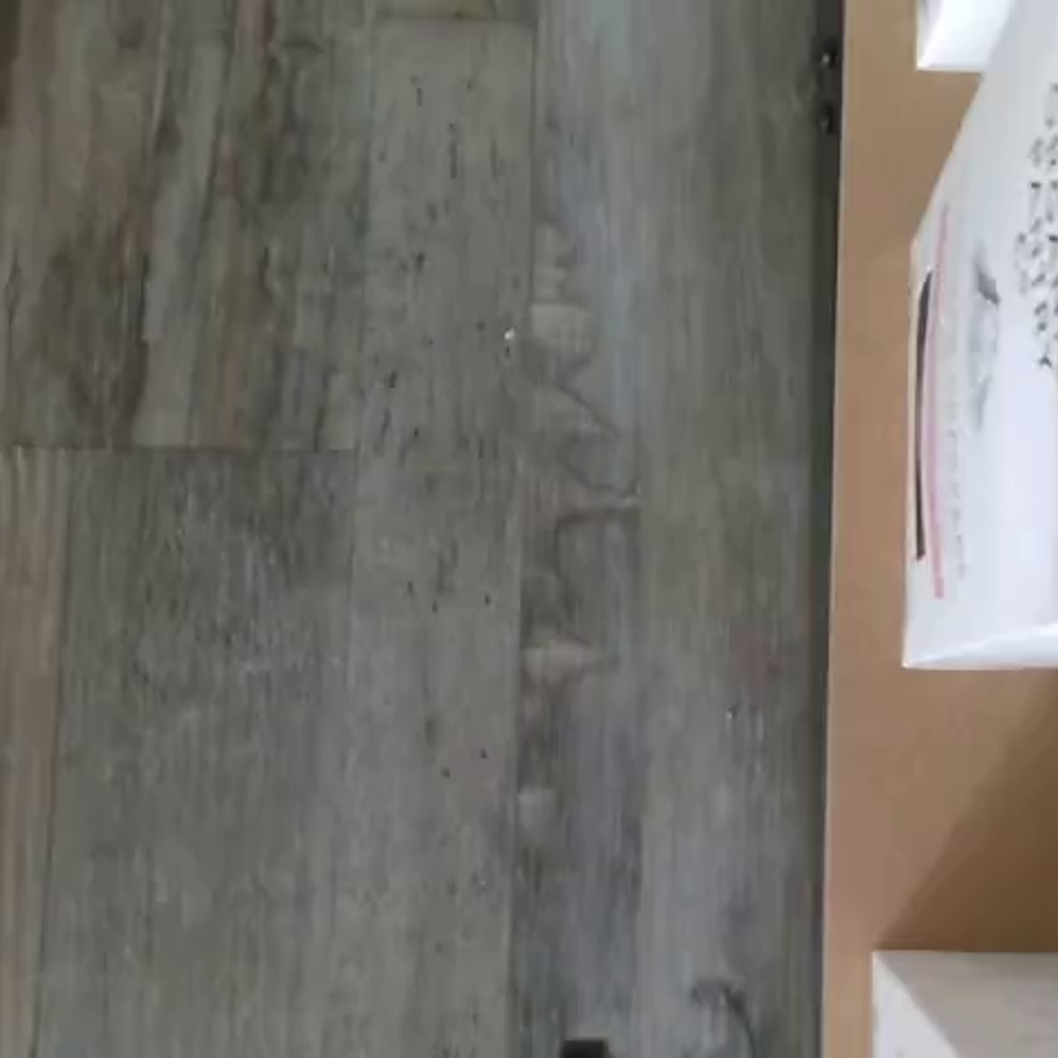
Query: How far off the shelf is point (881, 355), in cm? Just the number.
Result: 0.0
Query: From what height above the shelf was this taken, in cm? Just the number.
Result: 36.1
